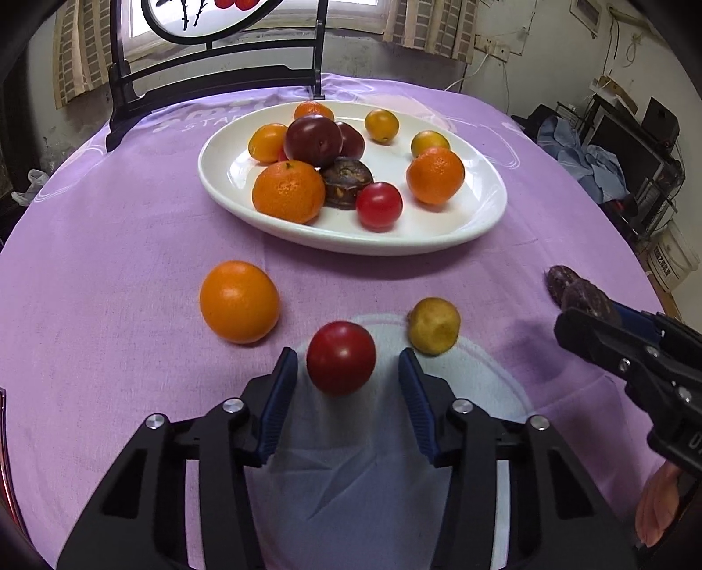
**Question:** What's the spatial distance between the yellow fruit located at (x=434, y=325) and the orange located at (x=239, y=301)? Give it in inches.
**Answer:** ~3.4 in.

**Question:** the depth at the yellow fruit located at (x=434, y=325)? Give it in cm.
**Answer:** ~11.9 cm.

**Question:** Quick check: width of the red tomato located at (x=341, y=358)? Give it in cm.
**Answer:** ~2.8 cm.

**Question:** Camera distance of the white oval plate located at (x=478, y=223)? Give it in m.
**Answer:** ~0.148 m.

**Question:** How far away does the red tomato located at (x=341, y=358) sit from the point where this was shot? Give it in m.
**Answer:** ~0.102 m.

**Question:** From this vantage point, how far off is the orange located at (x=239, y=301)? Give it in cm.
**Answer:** ~10.6 cm.

